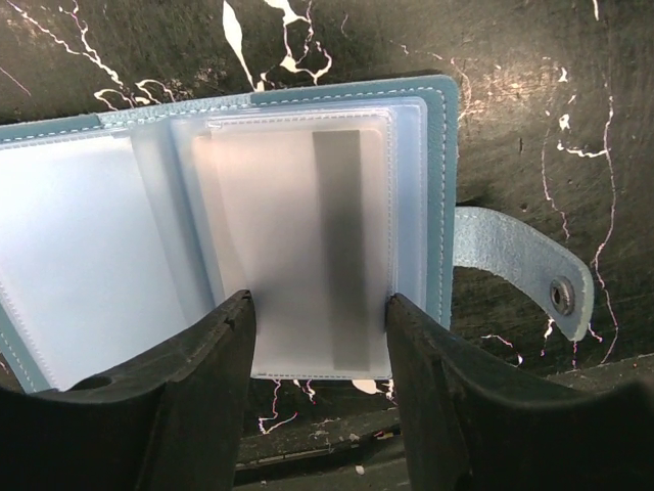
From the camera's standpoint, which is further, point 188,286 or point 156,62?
point 188,286

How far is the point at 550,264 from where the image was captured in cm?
11.4

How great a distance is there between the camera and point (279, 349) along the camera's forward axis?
0.158 meters

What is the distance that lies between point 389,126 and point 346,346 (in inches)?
2.99

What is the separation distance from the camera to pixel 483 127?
0.433ft

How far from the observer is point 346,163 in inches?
4.86

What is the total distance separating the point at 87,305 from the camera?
14.7cm

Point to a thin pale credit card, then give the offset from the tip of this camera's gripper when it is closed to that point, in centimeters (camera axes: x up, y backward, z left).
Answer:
(330, 256), offset (1.6, 1.2, -0.4)

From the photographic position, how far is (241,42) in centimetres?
12.1

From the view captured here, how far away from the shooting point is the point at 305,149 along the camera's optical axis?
0.123 metres

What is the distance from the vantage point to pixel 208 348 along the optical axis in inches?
3.70

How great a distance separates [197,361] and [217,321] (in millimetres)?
26

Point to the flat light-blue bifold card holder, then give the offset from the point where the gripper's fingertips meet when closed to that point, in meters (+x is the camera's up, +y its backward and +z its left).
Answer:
(55,246), offset (0.019, 0.012, 0.082)

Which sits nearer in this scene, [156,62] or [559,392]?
[559,392]

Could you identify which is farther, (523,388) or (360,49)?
(360,49)

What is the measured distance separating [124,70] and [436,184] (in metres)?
0.095

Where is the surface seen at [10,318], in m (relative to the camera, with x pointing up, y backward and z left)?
(-0.025, -0.148, 0.108)

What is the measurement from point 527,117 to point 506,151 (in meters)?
0.011

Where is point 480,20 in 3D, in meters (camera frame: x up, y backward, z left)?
(0.060, -0.119, -0.041)
